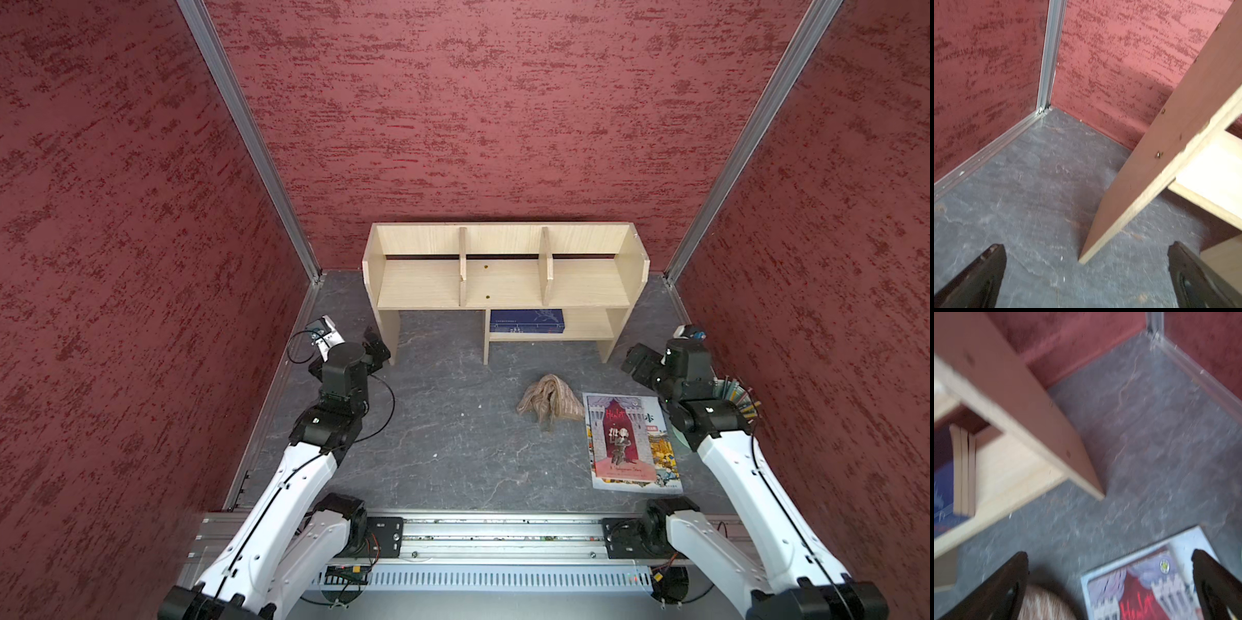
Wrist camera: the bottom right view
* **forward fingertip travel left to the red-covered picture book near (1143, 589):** 7.6 centimetres
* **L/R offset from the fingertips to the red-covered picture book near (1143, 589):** right 4.8 centimetres
